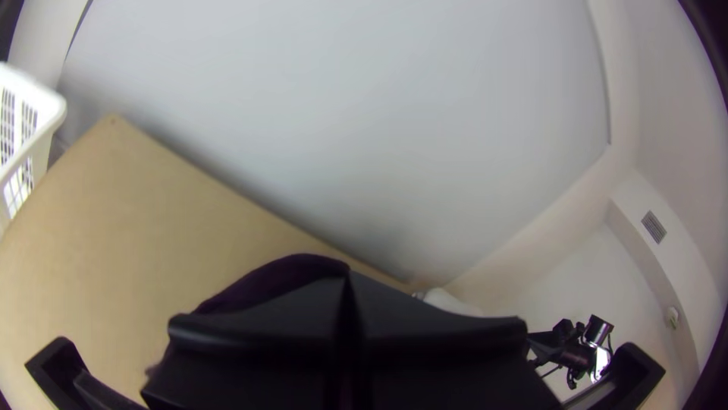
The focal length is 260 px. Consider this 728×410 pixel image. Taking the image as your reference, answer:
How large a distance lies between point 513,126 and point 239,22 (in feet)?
2.784

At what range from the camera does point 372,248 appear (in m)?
0.963

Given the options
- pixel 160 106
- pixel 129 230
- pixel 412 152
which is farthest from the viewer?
pixel 412 152

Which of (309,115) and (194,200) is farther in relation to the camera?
(309,115)

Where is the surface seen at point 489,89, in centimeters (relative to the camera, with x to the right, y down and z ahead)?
(41.6, -34.7, 61.6)

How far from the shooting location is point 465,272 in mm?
1232

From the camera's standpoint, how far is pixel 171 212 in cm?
36.3

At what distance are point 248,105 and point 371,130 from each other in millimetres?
320

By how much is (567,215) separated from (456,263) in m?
0.787

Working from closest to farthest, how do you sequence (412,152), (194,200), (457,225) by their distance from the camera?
(194,200)
(412,152)
(457,225)

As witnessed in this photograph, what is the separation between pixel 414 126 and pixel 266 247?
488 mm

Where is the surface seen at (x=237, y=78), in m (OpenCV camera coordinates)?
(-0.253, -0.308, 0.521)

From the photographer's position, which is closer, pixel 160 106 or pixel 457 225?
pixel 160 106

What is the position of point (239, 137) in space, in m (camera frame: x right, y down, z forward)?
(-0.273, -0.187, 0.615)

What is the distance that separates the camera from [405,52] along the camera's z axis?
535 mm

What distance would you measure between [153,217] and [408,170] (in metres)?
0.664

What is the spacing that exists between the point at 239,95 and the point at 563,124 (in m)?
1.123

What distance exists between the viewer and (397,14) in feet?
1.549

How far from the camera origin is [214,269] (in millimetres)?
371

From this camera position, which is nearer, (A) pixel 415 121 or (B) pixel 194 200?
(B) pixel 194 200

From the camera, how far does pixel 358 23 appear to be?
1.571 feet

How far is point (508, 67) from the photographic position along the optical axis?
1.874 feet

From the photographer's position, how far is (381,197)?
2.667ft
